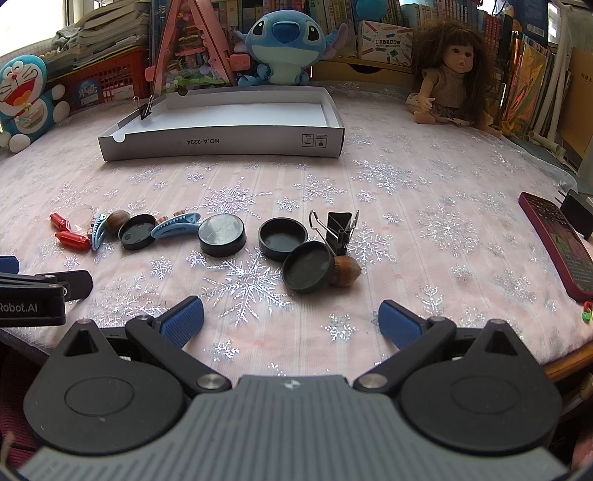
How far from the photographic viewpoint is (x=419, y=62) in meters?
0.439

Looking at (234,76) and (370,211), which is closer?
(370,211)

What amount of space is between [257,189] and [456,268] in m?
0.181

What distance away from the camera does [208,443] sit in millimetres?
36

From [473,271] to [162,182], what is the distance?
291 millimetres

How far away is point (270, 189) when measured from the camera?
0.808ft

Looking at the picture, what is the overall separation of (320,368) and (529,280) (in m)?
0.195

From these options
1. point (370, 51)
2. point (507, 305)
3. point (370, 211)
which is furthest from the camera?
point (370, 51)

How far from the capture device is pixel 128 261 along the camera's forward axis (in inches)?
6.87

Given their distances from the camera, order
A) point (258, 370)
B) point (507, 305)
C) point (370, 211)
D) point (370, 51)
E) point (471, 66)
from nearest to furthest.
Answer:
point (258, 370)
point (507, 305)
point (370, 211)
point (471, 66)
point (370, 51)

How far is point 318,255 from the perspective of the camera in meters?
0.170

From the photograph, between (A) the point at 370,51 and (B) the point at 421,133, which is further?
(A) the point at 370,51

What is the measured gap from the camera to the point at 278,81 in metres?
0.450

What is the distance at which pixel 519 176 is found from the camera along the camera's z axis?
1.032 feet

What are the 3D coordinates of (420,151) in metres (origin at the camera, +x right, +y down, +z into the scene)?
(0.170, -0.114, 0.333)

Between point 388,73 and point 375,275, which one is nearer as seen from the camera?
point 375,275

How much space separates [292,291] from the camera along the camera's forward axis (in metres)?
0.167

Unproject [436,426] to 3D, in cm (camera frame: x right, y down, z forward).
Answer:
(2.6, 3.5, 3.7)

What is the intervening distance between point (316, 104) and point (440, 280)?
1.278 feet

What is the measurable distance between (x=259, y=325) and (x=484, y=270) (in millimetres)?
175

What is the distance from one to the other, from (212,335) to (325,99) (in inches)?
16.12

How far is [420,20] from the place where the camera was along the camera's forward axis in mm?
435

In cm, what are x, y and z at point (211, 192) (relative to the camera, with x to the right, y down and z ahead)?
(-7.4, -3.9, 24.0)
